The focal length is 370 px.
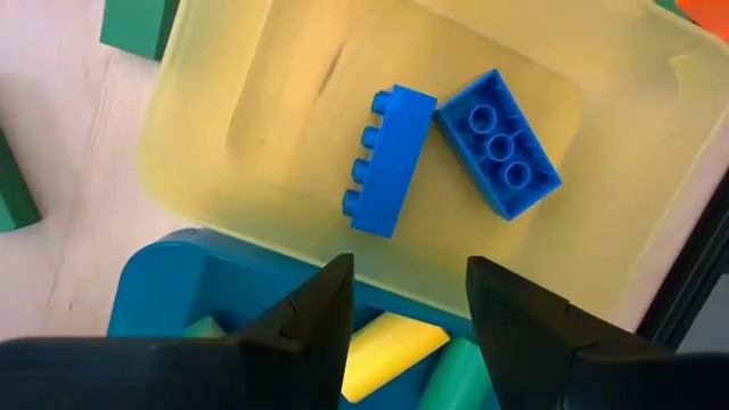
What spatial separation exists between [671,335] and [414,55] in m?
0.232

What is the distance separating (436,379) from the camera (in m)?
0.202

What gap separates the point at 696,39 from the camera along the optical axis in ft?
0.634

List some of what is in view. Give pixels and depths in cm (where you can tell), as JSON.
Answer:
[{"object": "teal tray", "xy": [171, 284]}, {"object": "yellow tray", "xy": [228, 136], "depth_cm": 18.2}, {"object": "yellow brick", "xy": [387, 353], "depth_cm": 18.3}]

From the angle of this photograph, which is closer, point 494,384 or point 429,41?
point 494,384

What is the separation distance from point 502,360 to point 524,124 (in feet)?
0.387

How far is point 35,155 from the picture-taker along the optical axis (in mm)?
176

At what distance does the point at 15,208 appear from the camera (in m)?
0.172

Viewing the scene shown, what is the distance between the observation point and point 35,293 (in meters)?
0.191

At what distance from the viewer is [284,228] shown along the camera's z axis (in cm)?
19.5

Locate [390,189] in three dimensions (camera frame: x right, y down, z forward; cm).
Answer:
(1.0, -0.9, 16.1)

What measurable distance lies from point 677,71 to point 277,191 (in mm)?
223

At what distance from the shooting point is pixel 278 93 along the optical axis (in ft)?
0.590

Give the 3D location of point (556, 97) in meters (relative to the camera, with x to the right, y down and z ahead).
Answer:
(0.099, -0.059, 0.193)

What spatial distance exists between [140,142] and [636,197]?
26.9 centimetres

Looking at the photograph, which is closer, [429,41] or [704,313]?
[429,41]

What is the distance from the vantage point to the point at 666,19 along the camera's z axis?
18.9 cm
